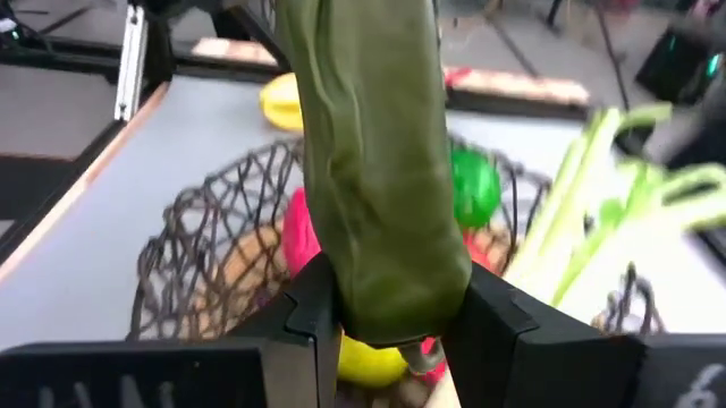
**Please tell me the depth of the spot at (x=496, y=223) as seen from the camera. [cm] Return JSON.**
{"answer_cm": 33.9}

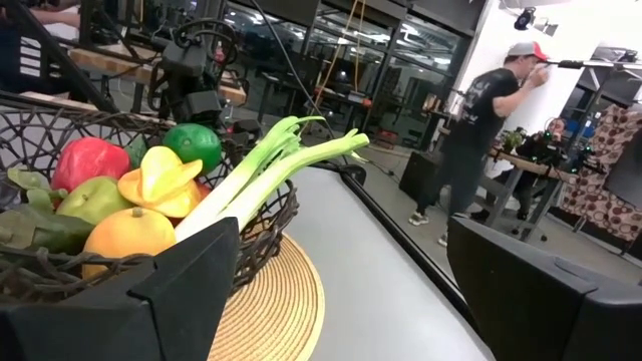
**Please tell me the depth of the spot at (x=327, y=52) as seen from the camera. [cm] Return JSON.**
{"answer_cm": 452.0}

